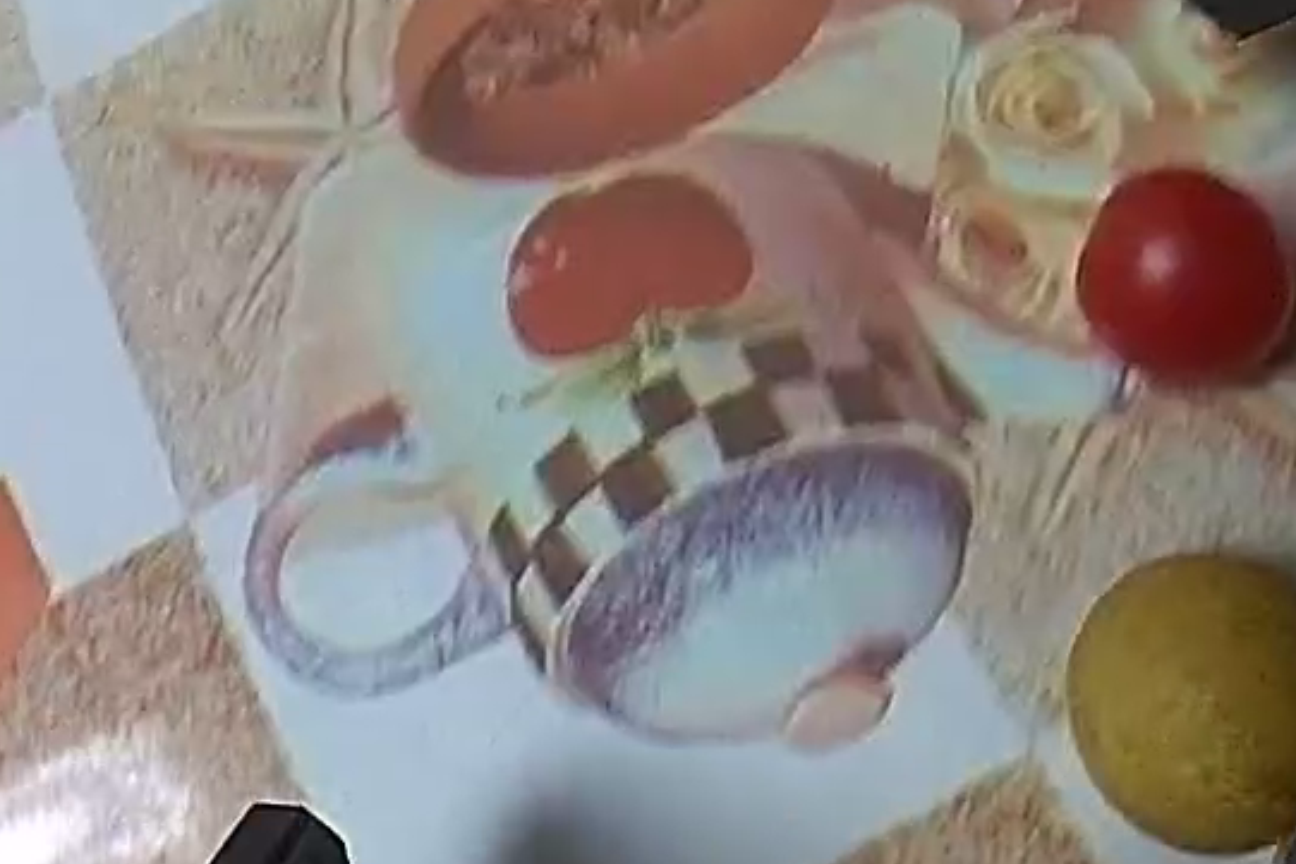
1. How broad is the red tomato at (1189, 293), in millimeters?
22 millimeters.
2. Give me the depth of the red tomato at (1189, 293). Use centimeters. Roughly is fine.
14 centimeters.
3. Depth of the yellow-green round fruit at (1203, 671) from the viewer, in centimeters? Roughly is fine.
12 centimeters.
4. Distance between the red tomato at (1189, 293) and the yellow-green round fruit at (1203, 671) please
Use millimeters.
37 millimeters.
